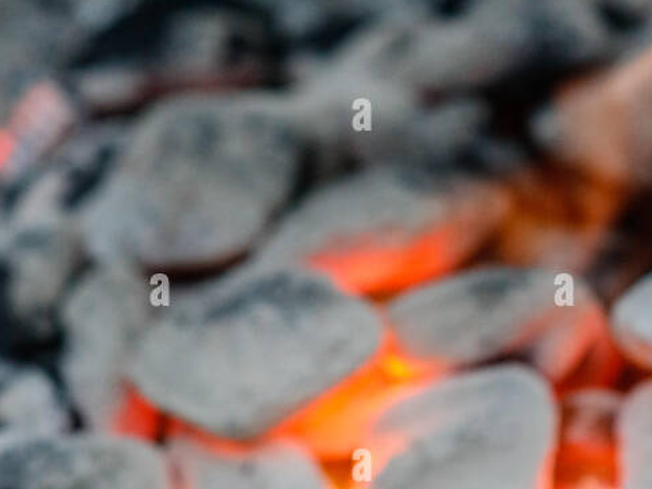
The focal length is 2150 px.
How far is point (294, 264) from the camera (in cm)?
52.6
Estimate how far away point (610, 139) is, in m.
0.552
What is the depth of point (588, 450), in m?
0.502
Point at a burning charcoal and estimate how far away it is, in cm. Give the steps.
Position in the image: (252, 349)
Endpoints: (132, 383), (376, 315)
Size in the image = sqrt((376 - 132)^2 + (383 - 315)^2) = 253 px
Physical size: about 5.9 cm
Depth = focal length * physical size / size in the image = 2150 * 5.9 / 253 = 50.1 cm
